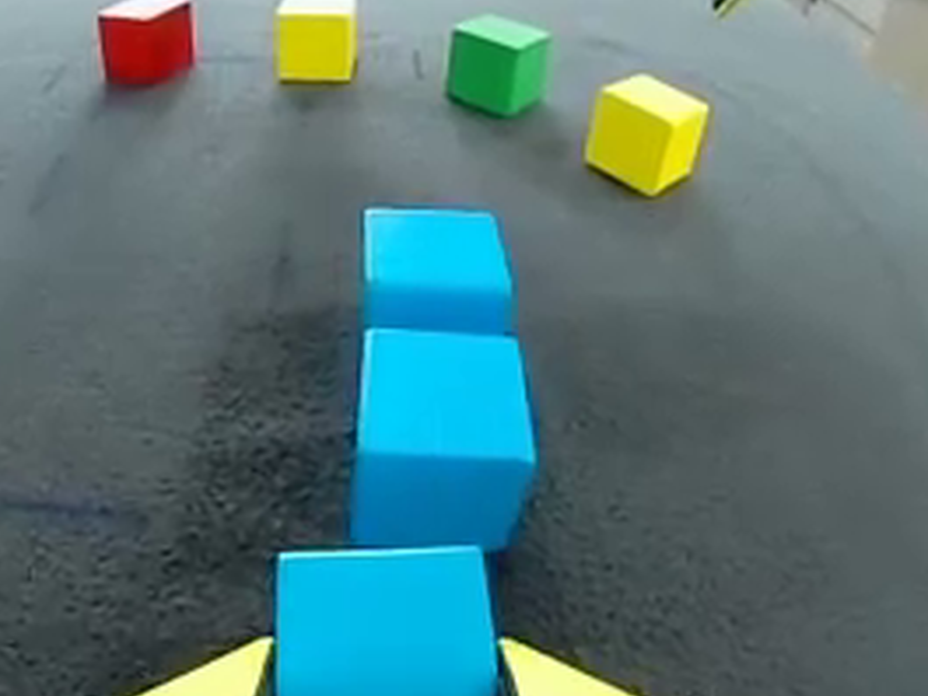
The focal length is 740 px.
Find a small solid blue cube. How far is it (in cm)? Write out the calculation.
Location: (439, 278)
Edges: (367, 268), (510, 273)
Apparent size = sqrt((510 - 367)**2 + (273 - 268)**2) = 143 px
Physical size ~ 3.0 cm
Distance = focal length * physical size / apparent size = 740 * 3.0 / 143 = 15.5 cm
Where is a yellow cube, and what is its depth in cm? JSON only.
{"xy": [649, 127], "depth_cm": 22.7}
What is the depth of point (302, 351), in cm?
17.6
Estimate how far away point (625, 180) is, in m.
0.243
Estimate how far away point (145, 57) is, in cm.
27.7
